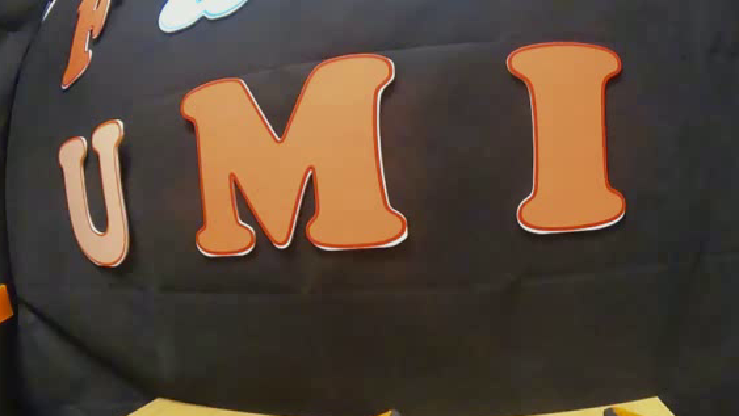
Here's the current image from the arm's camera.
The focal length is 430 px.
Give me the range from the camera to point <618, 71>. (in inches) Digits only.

20

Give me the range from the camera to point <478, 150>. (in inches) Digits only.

22

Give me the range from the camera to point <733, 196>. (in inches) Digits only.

19

